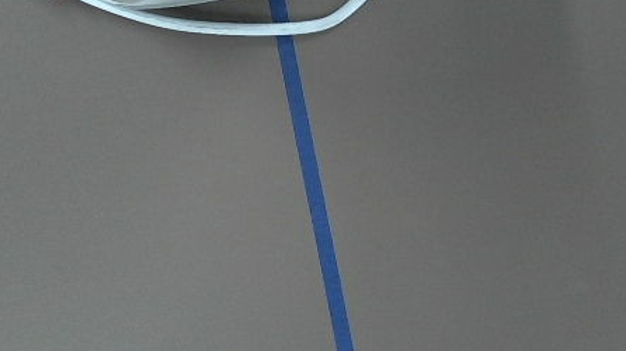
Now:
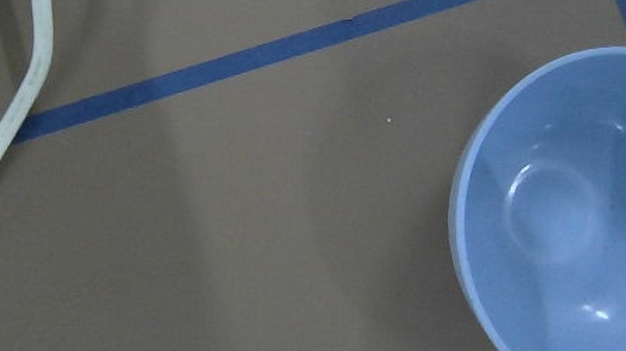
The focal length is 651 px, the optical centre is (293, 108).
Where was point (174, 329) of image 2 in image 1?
[541, 33]
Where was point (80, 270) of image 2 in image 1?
out of view
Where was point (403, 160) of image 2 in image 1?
out of view
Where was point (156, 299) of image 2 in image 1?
[531, 11]
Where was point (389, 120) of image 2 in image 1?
out of view
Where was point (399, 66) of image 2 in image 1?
out of view
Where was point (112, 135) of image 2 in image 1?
out of view
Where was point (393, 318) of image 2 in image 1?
out of view
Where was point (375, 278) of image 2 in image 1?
out of view
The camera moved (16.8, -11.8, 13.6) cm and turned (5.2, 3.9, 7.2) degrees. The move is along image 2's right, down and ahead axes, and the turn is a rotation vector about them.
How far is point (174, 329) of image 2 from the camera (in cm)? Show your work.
Match in image 1: (541, 33)
Lens distortion: small
Corrected for the turn = (541, 33) rotated by (-5.2, -3.9, -7.2) degrees = (483, 67)
Parallax in x = 483 - 174 = 309 px
Pixels from centre = 483 - 293 = 190 px
Depth = (focal length * move right - pixels from centre * move ahead) / parallax = (651 * 16.8 - 190 * 13.6) / 309 = (10936.8 - 2584) / 309 = 8352.8 / 309 = 27.0 cm
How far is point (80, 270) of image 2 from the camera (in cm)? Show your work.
Match in image 1: out of view, so can't triangulate
Depth by eye ~ 27.1 cm
